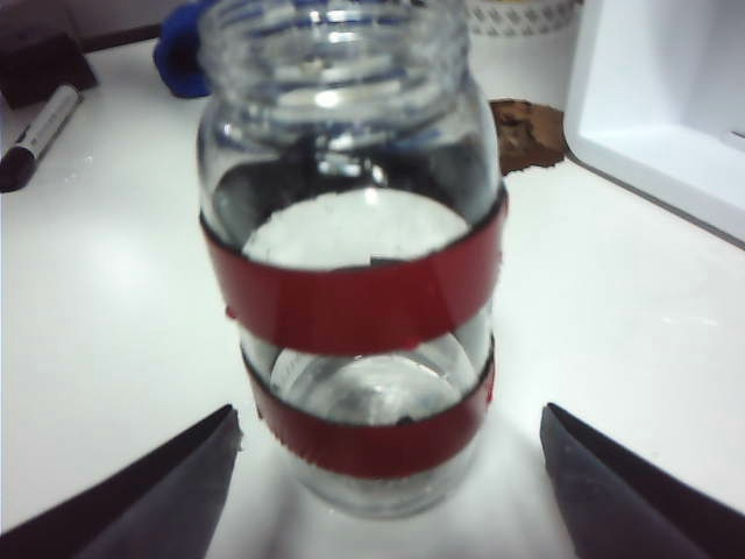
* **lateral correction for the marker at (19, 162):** left
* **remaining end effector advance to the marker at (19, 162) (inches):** 9
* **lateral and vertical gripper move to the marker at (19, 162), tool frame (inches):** left by 8 and down by 1
